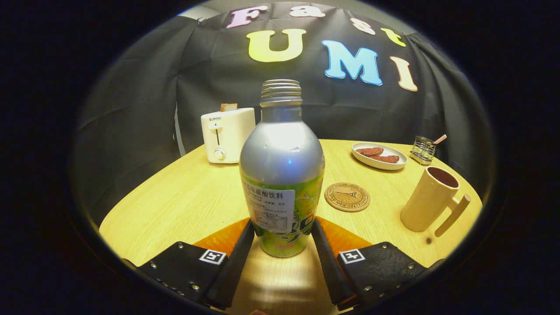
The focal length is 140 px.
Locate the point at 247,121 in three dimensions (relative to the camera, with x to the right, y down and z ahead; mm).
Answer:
(-99, -128, 365)

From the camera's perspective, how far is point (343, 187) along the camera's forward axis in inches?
10.79

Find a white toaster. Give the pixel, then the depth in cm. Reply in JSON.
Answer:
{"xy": [226, 134], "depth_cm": 31.9}

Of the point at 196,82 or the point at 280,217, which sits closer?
the point at 280,217

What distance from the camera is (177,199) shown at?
230mm

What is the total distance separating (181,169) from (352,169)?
0.487m

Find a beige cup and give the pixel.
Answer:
[426, 201]

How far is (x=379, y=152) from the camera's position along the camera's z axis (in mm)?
398

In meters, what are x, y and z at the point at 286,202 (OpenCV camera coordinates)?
(0.001, 0.029, 0.087)

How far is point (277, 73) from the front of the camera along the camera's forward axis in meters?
0.529

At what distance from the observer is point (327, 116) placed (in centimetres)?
60.8

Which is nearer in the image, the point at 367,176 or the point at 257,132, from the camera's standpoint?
the point at 257,132

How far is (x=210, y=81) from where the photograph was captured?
536mm

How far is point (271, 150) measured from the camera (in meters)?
0.079

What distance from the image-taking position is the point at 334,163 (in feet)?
1.275

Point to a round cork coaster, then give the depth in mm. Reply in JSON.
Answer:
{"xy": [346, 197], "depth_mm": 245}

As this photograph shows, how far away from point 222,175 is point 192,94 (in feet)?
2.008

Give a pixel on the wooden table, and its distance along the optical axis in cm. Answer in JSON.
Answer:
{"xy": [183, 197], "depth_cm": 23.9}

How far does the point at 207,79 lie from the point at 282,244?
31.82 inches

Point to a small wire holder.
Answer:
[422,149]

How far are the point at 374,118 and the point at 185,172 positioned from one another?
833 millimetres

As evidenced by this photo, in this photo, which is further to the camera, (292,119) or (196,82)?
(196,82)

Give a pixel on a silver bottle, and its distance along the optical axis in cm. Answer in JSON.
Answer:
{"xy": [282, 152], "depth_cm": 7.9}
